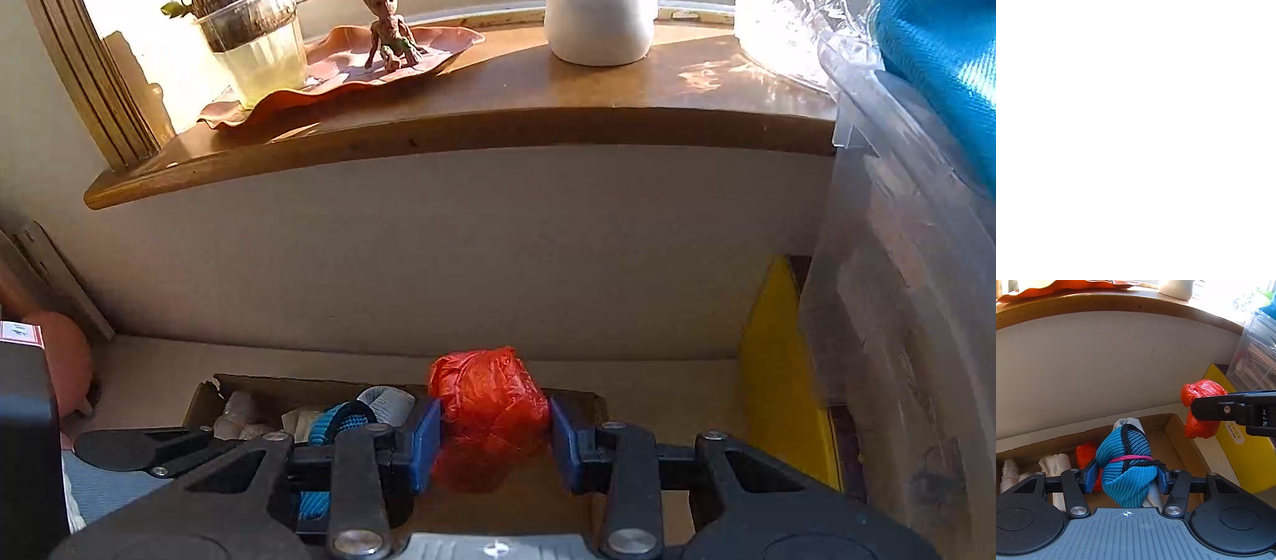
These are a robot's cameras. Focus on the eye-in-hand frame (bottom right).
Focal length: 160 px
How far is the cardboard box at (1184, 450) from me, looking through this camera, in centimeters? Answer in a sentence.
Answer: The camera sees the cardboard box at (1184, 450) at a depth of 27.2 cm.
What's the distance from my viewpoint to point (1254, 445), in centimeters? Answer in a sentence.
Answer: Relative to the camera, point (1254, 445) sits at a depth of 22.0 cm.
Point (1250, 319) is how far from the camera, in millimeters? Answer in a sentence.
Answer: Measured from the camera, point (1250, 319) is 155 mm away.
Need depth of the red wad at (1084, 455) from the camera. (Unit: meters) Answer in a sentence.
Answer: The red wad at (1084, 455) sits 0.234 m from the camera.
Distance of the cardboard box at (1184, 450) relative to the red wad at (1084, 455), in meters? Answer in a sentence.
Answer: The red wad at (1084, 455) and the cardboard box at (1184, 450) sit about 0.164 m from each other.
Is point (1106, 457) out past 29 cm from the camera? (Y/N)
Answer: N.
